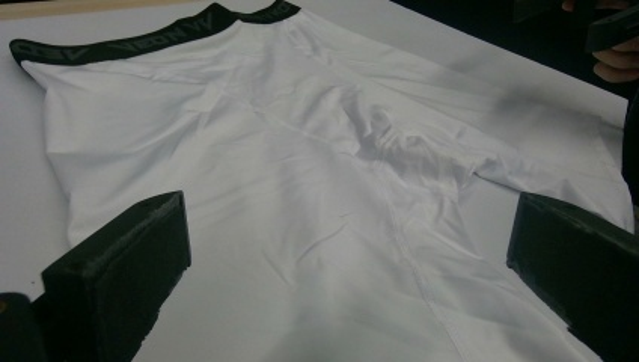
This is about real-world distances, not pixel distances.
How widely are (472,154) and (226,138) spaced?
8.05 inches

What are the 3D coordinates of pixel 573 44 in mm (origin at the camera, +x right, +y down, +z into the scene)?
(401, -216, 512)

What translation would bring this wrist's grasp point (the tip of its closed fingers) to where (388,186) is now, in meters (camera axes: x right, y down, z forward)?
(0.038, -0.004, 0.116)

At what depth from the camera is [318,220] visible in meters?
0.197

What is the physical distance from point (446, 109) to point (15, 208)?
342mm

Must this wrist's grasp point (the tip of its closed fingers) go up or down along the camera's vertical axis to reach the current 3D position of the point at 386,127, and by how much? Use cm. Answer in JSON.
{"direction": "up", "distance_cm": 5.4}

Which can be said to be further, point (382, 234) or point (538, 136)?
point (538, 136)

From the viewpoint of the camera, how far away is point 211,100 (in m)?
0.261

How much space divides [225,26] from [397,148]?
0.227 m

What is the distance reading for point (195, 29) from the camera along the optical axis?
33.0cm

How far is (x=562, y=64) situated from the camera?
0.502 meters

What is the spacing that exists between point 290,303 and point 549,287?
11.3 cm

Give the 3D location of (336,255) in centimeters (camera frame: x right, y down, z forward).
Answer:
(1.0, 4.1, 18.2)

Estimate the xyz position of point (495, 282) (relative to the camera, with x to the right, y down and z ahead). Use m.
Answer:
(0.097, 0.056, 0.179)

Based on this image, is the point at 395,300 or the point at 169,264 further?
the point at 395,300

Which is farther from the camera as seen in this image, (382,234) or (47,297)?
(382,234)

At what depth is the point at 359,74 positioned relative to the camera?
13.80 inches

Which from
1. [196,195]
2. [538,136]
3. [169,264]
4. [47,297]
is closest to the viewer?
[47,297]

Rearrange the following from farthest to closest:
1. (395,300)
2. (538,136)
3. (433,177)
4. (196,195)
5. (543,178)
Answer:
(538,136), (543,178), (433,177), (196,195), (395,300)

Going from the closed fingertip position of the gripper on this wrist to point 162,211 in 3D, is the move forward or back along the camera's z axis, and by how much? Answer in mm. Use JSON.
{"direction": "back", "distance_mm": 41}

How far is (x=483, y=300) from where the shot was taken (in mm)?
174

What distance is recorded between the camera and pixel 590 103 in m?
0.429

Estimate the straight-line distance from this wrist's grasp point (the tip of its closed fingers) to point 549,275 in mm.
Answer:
60

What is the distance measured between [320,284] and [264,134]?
0.123 metres

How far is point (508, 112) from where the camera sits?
359mm

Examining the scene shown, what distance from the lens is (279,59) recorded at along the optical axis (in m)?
0.335
